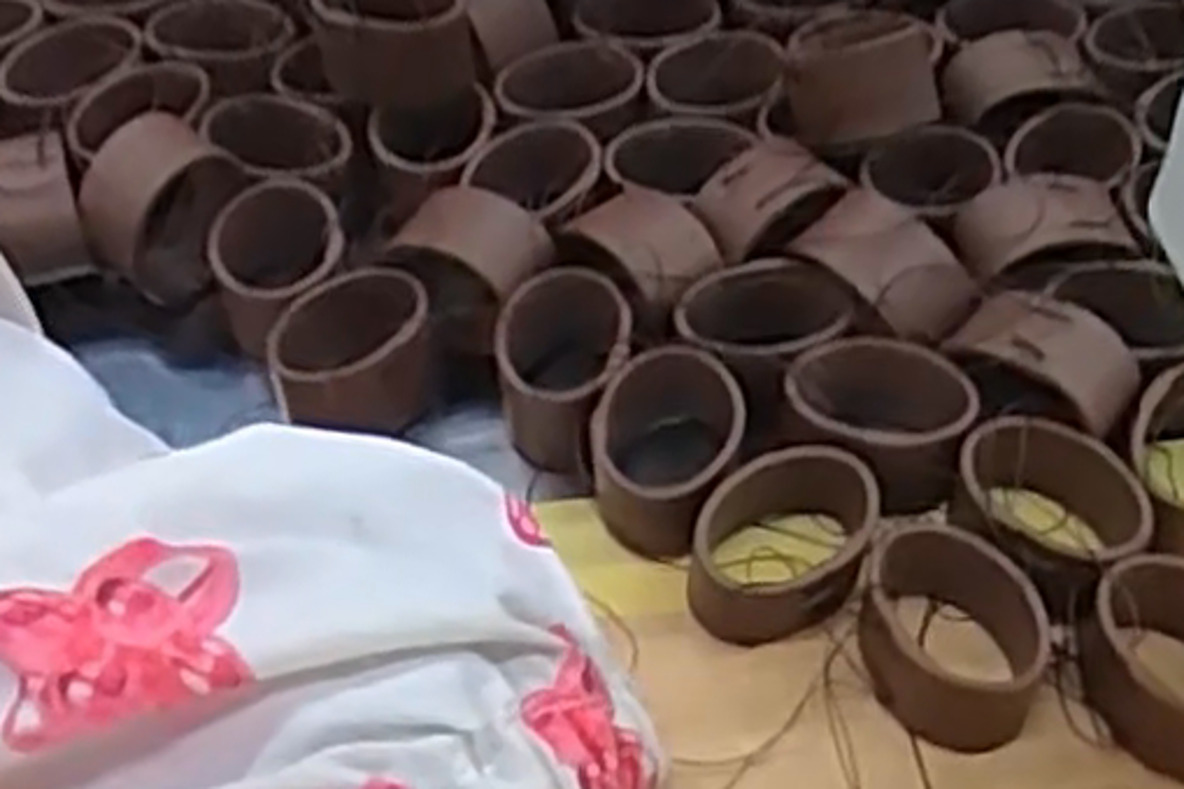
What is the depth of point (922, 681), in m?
0.23
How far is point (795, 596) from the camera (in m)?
0.24
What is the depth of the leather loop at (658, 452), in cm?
26.5
